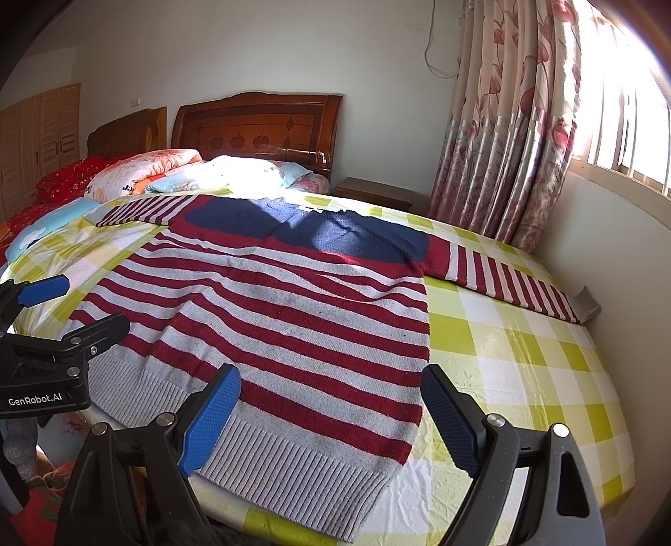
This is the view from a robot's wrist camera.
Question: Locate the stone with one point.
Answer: no stone in this image

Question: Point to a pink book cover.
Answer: no pink book cover visible

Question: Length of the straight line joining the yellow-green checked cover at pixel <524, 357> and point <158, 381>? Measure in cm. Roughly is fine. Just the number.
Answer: 37

